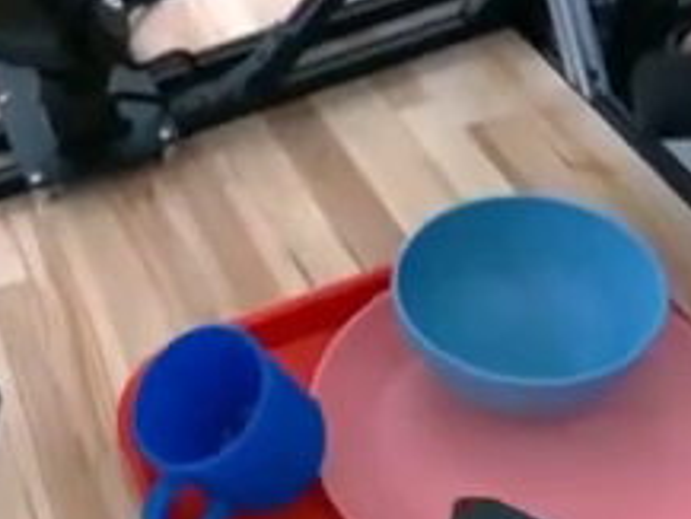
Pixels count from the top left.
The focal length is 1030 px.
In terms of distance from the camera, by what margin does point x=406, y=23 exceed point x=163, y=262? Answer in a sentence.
Behind point x=163, y=262, at a greater camera distance, sits point x=406, y=23, by 0.164 m.
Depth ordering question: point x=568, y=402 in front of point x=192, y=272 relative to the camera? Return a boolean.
true
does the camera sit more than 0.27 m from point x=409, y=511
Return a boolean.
true
